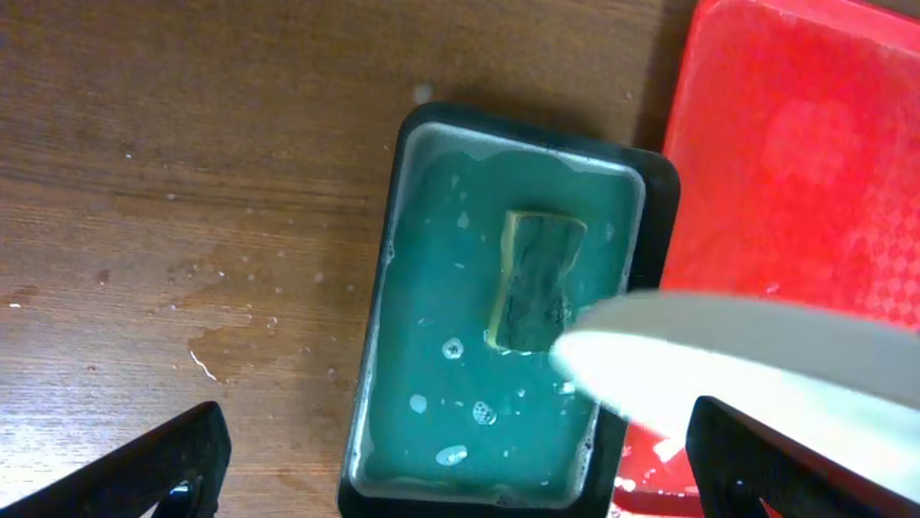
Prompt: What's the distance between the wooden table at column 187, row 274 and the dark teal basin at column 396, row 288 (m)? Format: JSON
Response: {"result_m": 0.133}

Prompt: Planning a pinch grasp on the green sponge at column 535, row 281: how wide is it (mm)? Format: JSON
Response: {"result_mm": 45}

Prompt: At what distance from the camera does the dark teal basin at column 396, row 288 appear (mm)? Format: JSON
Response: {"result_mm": 314}

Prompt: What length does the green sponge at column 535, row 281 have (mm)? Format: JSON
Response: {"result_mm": 95}

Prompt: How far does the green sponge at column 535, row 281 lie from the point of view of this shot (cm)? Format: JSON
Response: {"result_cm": 31.6}

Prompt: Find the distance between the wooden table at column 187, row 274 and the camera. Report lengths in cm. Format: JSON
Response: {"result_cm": 29.6}

